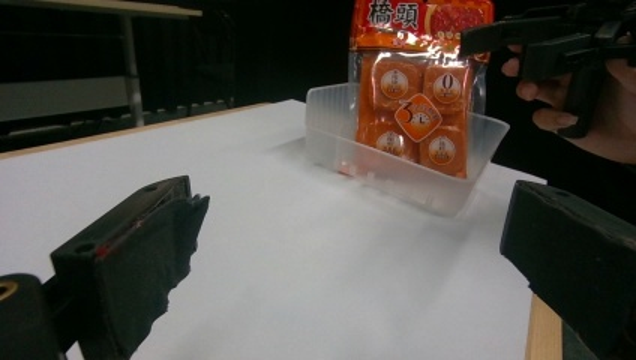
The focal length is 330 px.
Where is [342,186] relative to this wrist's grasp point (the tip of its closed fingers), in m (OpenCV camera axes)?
(0.020, 0.006, 0.287)

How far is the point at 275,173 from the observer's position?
408mm

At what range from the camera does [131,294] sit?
68 mm

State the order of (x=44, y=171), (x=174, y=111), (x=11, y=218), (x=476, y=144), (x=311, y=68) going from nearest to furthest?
(x=11, y=218) < (x=44, y=171) < (x=476, y=144) < (x=311, y=68) < (x=174, y=111)

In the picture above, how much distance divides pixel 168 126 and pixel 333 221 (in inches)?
12.63

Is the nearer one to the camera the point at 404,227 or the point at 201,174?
the point at 404,227

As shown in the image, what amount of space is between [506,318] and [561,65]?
0.184 m

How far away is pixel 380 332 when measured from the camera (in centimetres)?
22.0

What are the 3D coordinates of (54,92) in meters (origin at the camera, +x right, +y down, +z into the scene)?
(-1.179, -0.395, 1.445)

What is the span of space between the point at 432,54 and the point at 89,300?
16.26 inches

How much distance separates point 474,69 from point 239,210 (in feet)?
1.036

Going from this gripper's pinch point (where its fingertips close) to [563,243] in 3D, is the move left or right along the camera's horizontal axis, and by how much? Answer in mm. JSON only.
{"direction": "right", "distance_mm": 44}

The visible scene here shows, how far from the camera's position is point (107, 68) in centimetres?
179.2

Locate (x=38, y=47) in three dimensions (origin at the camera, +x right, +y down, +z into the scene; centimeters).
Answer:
(-130.2, -62.0, 150.5)

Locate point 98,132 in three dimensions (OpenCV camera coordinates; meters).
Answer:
(-1.280, -0.278, 1.881)

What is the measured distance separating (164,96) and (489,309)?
2513 mm

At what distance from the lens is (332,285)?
25.2 cm

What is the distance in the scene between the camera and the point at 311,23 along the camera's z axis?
4.602 feet

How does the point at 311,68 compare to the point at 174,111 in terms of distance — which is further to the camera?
the point at 174,111

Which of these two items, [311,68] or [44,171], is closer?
[44,171]

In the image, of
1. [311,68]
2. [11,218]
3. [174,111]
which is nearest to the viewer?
[11,218]

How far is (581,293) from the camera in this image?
6.8 centimetres

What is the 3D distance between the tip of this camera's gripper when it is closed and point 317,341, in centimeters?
14.0

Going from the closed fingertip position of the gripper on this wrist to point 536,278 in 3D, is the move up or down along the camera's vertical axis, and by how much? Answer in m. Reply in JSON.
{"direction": "down", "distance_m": 0.022}

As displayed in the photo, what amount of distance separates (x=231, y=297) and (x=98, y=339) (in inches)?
6.87

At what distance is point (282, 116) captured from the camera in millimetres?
619

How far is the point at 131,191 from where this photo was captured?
1.080 feet
